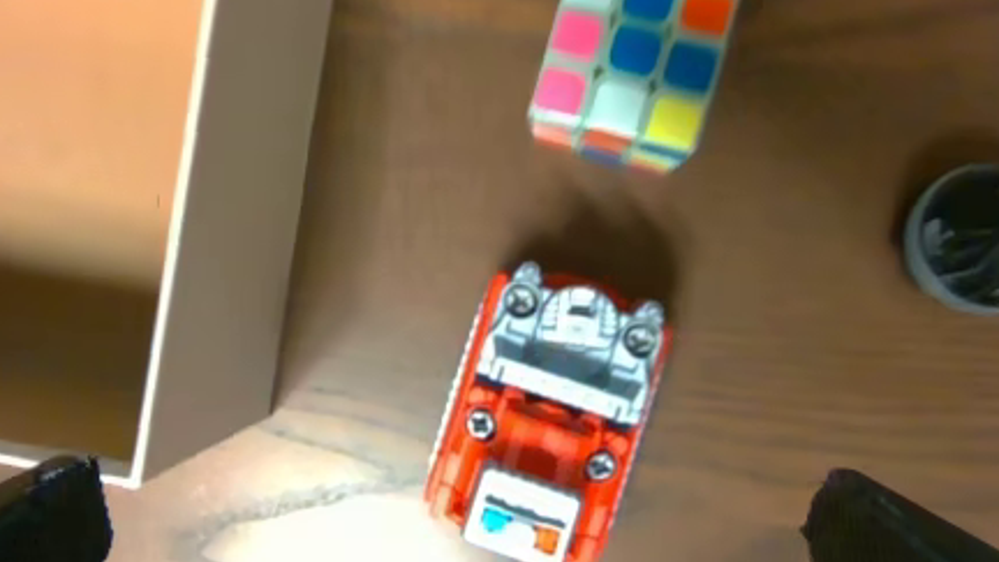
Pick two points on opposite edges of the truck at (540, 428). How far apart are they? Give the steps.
Real span ~ 8.6 cm
Edge pixels: (500, 554), (587, 285)
Span in pixels = sqrt((587 - 500)**2 + (554 - 285)**2) = 283 px
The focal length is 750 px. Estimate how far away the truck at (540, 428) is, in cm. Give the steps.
Depth = focal length * real span / span in pixels = 750 * 8.6 / 283 = 22.8 cm
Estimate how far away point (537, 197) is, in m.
0.30
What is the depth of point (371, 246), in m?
0.31
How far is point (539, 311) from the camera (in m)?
0.24
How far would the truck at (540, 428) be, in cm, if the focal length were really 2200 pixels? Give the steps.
Depth = focal length * real span / span in pixels = 2200 * 8.6 / 283 = 66.9 cm
